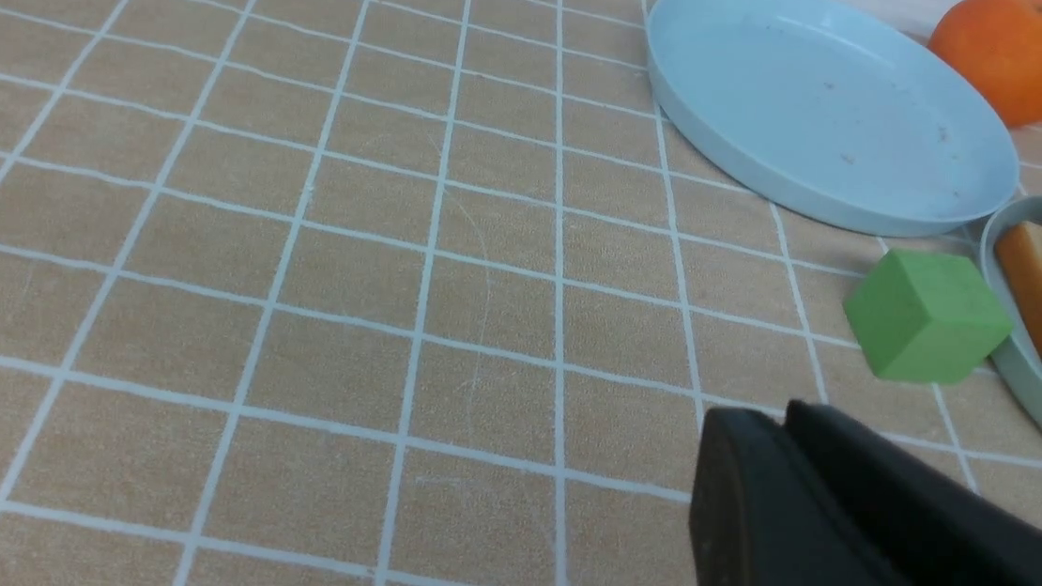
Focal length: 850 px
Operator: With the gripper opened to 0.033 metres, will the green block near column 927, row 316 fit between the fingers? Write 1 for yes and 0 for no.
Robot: 0
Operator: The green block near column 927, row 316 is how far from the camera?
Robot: 0.29 metres
